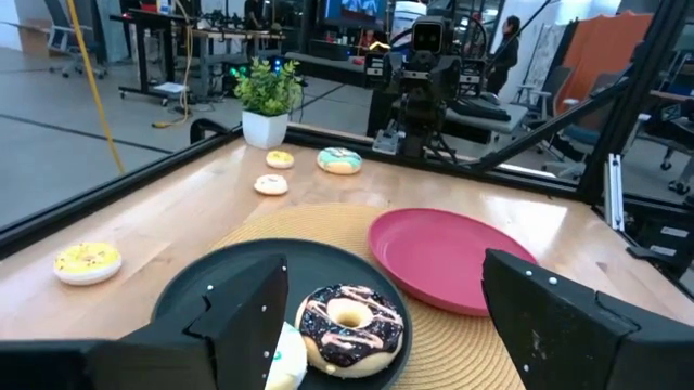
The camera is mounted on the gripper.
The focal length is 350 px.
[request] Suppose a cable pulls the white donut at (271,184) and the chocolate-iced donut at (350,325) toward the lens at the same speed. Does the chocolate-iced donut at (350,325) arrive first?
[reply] Yes
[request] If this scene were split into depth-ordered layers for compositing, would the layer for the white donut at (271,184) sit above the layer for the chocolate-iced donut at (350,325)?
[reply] No
